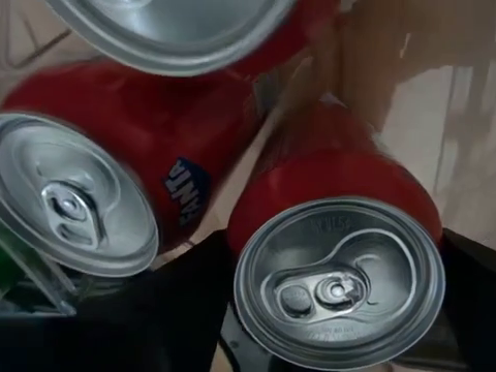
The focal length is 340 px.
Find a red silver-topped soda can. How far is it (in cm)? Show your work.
Pixel: (334, 230)
Endpoints: (242, 323), (412, 177)
Apparent size = sqrt((412 - 242)^2 + (323 - 177)^2) = 224 px
Actual size ≈ 5.7 cm
Distance from the camera = focal length * actual size / apparent size = 340 * 5.7 / 224 = 8.7 cm
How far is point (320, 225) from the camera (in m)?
0.08
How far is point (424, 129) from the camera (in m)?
0.19
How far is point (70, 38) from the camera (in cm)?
20.0
